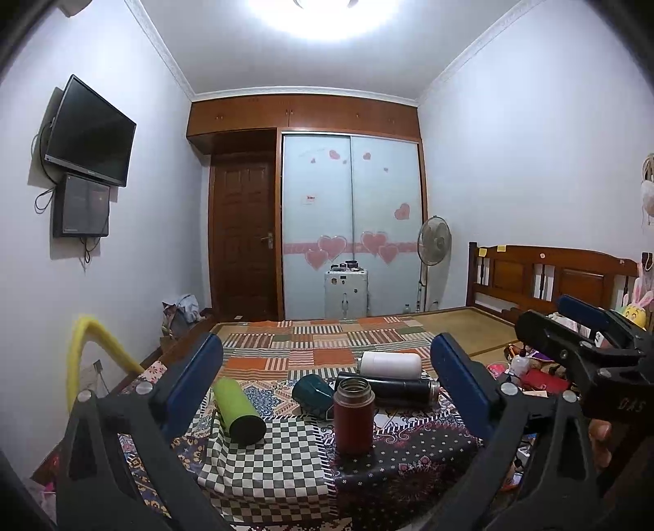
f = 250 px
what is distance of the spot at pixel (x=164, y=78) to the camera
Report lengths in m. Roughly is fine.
The depth is 1.35 m.
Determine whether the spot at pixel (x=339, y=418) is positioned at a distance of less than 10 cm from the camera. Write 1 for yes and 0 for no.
0
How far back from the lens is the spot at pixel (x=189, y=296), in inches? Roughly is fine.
Estimated at 79 in.
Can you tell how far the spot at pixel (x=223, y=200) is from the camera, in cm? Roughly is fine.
284 cm.
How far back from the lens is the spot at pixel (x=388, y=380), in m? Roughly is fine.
Somewhere near 0.44 m.
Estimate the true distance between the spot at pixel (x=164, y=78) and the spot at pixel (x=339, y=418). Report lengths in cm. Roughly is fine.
It's about 251 cm.
